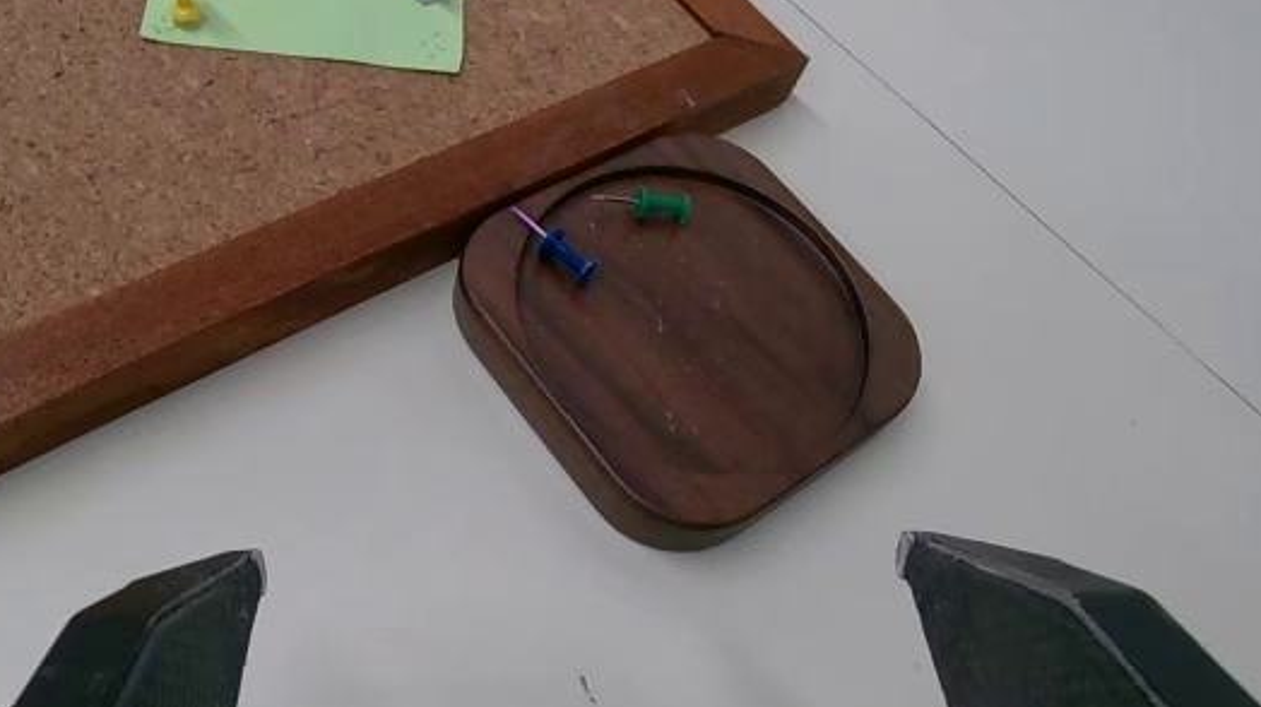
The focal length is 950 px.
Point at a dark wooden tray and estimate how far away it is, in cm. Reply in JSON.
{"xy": [730, 354], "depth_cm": 21.0}
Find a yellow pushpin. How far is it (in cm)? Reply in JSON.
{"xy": [188, 15], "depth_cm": 21.7}
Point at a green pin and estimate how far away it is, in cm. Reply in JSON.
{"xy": [648, 203], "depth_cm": 22.0}
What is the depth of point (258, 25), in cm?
22.3
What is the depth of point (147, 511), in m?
0.180
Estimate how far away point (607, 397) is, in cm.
19.9
